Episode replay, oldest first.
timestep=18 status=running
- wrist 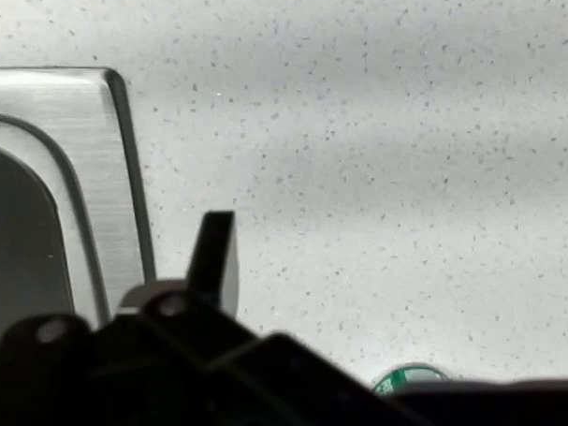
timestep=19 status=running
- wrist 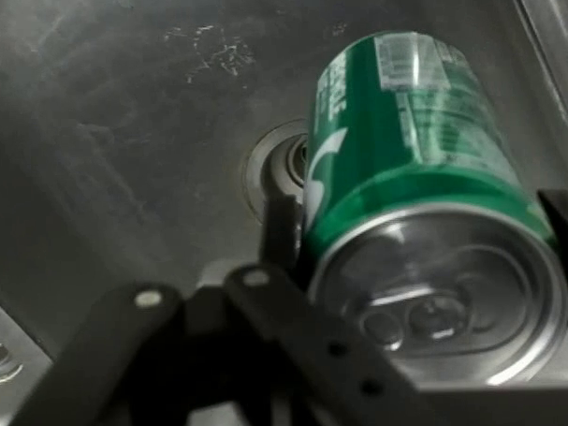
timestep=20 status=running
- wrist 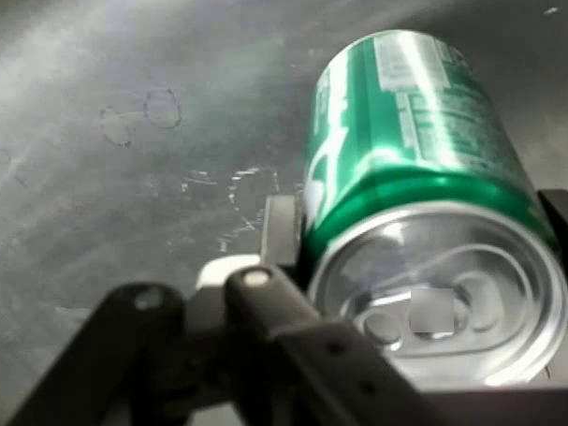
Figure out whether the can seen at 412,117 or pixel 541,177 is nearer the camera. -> The can seen at 412,117.
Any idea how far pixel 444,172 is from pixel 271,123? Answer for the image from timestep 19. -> 14.4 inches.
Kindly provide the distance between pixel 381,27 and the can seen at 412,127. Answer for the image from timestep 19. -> 12.3 inches.
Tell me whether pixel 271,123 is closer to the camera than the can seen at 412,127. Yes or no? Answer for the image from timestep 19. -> No.
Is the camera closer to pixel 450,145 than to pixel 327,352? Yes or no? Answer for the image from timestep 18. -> Yes.
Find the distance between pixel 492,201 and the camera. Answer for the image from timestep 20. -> 5.2 inches.
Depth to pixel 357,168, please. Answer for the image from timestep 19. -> 5.8 inches.
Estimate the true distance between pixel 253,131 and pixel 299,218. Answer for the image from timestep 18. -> 2.3 inches.
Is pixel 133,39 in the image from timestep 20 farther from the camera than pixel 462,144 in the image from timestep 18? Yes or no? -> No.
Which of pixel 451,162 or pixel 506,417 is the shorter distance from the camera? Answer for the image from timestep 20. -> Pixel 506,417.
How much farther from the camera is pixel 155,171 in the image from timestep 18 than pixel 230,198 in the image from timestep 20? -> 3.1 inches.
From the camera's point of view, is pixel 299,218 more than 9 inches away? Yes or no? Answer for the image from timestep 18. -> Yes.
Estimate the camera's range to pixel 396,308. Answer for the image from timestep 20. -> 5.7 inches.
